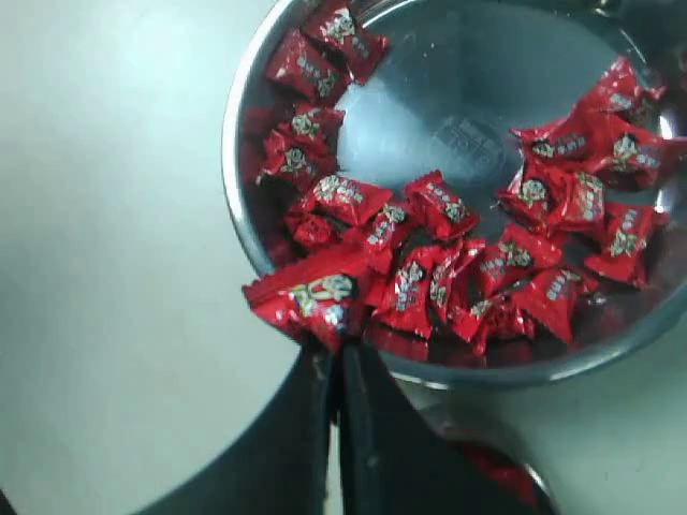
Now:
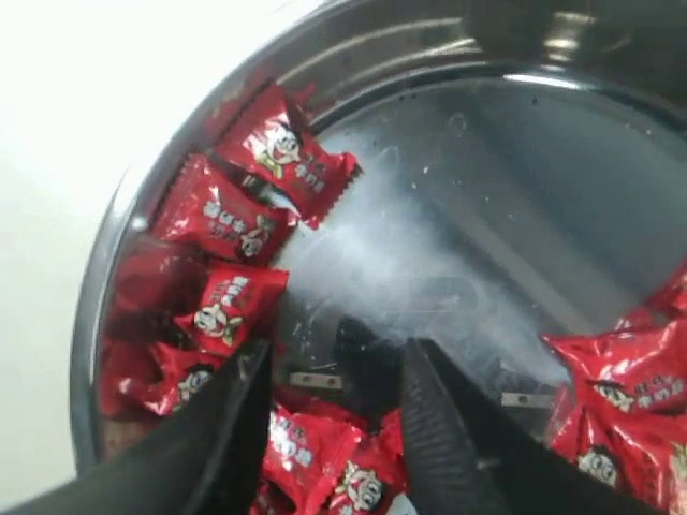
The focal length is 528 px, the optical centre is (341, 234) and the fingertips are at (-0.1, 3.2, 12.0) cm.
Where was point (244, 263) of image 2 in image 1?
[318, 101]
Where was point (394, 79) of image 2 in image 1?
out of view
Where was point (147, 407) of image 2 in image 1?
[264, 172]
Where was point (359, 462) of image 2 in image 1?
[391, 203]
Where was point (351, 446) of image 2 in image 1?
[387, 197]
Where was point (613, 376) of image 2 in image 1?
[543, 138]
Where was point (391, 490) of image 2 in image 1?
[410, 216]
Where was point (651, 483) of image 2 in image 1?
[564, 191]
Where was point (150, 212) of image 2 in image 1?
[267, 60]
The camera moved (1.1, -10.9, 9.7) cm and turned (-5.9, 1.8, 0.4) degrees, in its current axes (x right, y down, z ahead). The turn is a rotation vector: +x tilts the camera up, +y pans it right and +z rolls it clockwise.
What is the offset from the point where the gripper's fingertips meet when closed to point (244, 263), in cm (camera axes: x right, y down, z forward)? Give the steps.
Match in image 1: (318, 101)
Lens distortion: small
Without the rotation = (318, 101) rotated by (5.9, -1.8, -0.4) degrees = (299, 41)
Disparity in y = 41 − 263 = -222 px
Pixels from centre = 41 − 234 = -193 px
Depth = (focal length × move down − pixels from centre × move ahead) ÷ disparity = (528 × (-10.9) − (-193) × 9.7) ÷ (-222) = (-5755.2 − (-1872.1)) ÷ (-222) = -3883.1 ÷ (-222) = 17.5 cm
Right of the camera = (x − centre x) × depth ÷ focal length = (244 − 341) × 17.5 ÷ 528 = -3.2 cm
Down from the camera = (y − centre y) × depth ÷ focal length = (263 − 234) × 17.5 ÷ 528 = 1.0 cm
Offset = (right, down, depth) − fingertips = (-3.2, 1.0, 17.5) − (-0.1, 3.2, 12.0) = (-3.1, -2.2, 5.5) cm
Between the fingers? no
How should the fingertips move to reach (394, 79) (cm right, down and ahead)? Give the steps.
Match in image 1: out of view, so can't triangulate
Depth ≈ 17.6 cm
Right of the camera = (x − centre x) × depth ÷ focal length = (394 − 341) × 17.6 ÷ 528 = 1.8 cm
Down from the camera = (y − centre y) × depth ÷ focal length = (79 − 234) × 17.6 ÷ 528 = -5.2 cm
Offset = (right, down, depth) − fingertips = (1.8, -5.2, 17.6) − (-0.1, 3.2, 12.0) = (1.9, -8.4, 5.6) cm
Between the fingers? no
